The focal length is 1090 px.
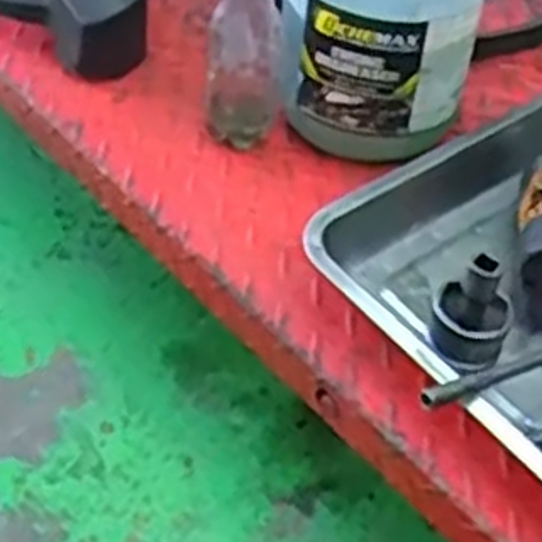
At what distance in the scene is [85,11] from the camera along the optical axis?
886mm

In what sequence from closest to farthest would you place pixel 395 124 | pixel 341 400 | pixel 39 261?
1. pixel 341 400
2. pixel 395 124
3. pixel 39 261

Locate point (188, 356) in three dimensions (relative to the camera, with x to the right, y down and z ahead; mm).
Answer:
(-67, 69, 922)

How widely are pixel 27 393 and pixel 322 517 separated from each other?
25.0 cm

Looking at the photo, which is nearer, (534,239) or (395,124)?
(534,239)

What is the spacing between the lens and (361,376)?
2.389ft

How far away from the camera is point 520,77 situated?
94.8 centimetres

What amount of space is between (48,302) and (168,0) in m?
0.294

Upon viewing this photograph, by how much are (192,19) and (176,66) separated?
0.065m

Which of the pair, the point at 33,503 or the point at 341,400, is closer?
the point at 341,400

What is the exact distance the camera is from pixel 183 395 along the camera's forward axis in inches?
35.14

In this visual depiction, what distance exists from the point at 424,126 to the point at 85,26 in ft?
0.951

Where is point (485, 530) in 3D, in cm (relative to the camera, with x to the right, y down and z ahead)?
(12.7, 15.3, 66.1)

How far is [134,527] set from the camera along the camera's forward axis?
820mm

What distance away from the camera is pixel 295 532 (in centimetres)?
82.1

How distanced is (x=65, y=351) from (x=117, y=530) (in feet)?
0.534

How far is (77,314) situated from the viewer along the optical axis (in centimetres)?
93.5

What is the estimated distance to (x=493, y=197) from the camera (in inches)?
32.52

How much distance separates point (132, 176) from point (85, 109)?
8.4 centimetres

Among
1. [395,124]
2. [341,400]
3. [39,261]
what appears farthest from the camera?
[39,261]

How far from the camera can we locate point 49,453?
856 millimetres

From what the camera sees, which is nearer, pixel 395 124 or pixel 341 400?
pixel 341 400

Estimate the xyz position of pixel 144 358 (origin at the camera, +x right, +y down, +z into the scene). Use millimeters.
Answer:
(-103, 70, 916)
